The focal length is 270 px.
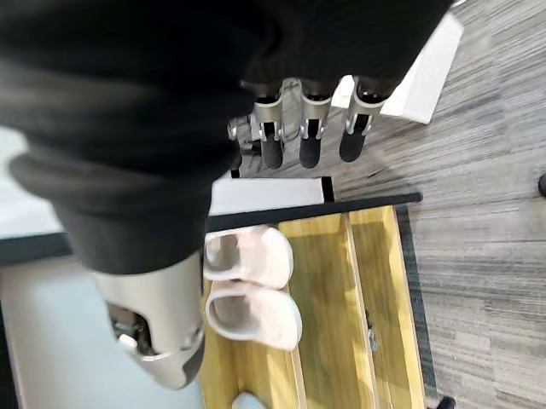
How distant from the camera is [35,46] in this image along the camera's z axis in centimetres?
3.5

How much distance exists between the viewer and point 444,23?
0.464 m

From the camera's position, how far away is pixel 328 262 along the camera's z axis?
20.26 inches

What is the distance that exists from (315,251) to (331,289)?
0.078 metres

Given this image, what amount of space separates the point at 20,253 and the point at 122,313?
22.9 centimetres

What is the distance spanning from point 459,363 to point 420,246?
26.2 centimetres

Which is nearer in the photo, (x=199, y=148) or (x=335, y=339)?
(x=199, y=148)

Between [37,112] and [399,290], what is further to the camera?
[399,290]

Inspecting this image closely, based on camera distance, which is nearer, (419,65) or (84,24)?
(84,24)

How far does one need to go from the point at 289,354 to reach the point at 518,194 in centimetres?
49.3

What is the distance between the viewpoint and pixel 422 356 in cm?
64.2

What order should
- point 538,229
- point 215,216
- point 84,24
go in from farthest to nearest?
point 538,229
point 215,216
point 84,24

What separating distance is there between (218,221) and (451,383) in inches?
26.06

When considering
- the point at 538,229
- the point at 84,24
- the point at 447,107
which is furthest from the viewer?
the point at 447,107

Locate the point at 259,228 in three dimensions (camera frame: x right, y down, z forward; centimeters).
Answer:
(0.0, 1.5, 38.0)

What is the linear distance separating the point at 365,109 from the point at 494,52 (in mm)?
556

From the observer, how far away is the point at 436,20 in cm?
6.1

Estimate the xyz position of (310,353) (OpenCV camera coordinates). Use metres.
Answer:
(0.108, 0.289, 0.573)

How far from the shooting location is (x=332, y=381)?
1.753 ft

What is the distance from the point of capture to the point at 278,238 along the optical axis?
1.169 feet

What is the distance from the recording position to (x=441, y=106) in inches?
21.86

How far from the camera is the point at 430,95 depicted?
0.532 m

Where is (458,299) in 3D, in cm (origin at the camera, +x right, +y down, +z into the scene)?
(42.4, 17.2, 56.8)
